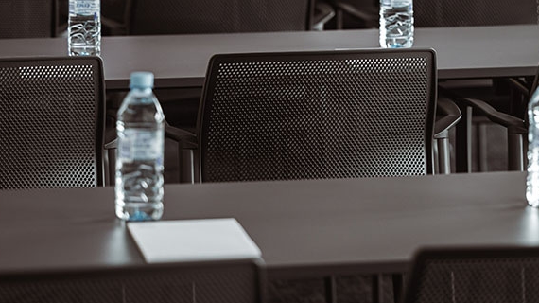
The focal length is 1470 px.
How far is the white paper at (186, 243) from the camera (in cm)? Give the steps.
Edges: (134, 243), (253, 239)
Actual size ≈ 20.6 cm
Apparent size = sqrt((253 - 134)^2 + (243 - 239)^2) = 119 px
Depth = focal length * actual size / apparent size = 1470 * 20.6 / 119 = 254.5 cm
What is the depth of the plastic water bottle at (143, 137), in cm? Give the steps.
Edges: (141, 71), (139, 221)
Actual size ≈ 29.4 cm
Apparent size = sqrt((141 - 139)^2 + (221 - 71)^2) = 150 px
Depth = focal length * actual size / apparent size = 1470 * 29.4 / 150 = 288.1 cm
